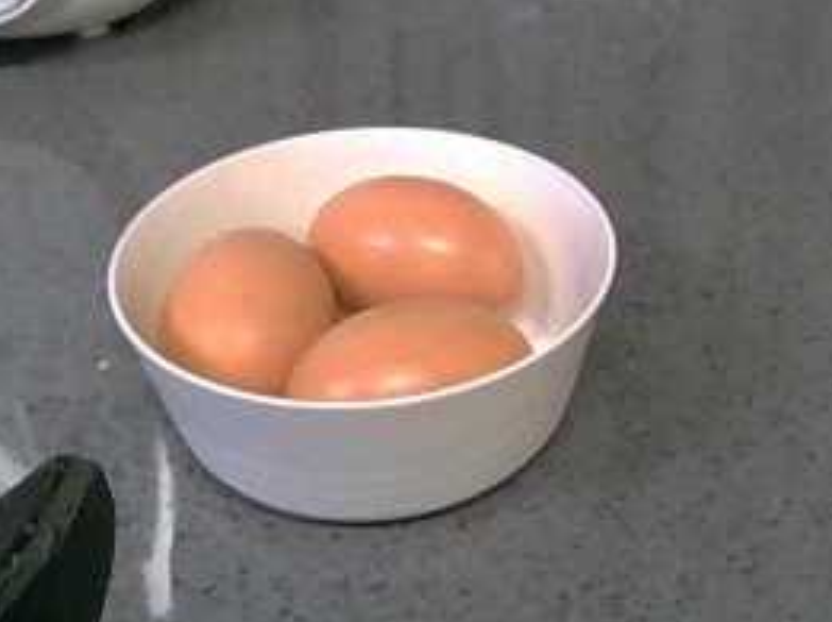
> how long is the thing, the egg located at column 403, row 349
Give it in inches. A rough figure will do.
about 2in
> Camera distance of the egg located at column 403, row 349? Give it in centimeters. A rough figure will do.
about 27cm
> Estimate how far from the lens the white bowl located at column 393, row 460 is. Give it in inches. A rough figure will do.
about 10in
